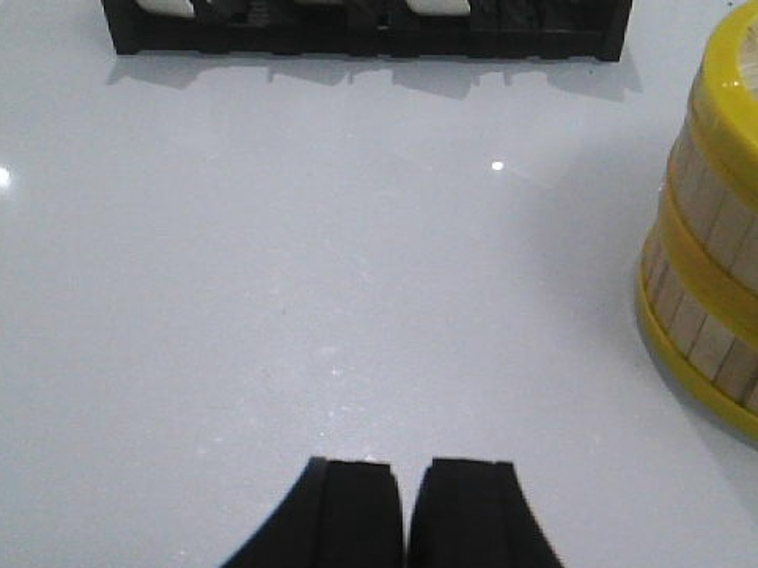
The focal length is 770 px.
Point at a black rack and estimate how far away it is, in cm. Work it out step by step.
Pixel: (283, 27)
Endpoints: (110, 30), (625, 30)
Apparent size = 625 - 110 = 515 px
Physical size ≈ 39.9 cm
Distance = focal length * physical size / apparent size = 770 * 39.9 / 515 = 59.7 cm
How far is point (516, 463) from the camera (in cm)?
37.0
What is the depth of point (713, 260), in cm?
35.4
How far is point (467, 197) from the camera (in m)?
0.506
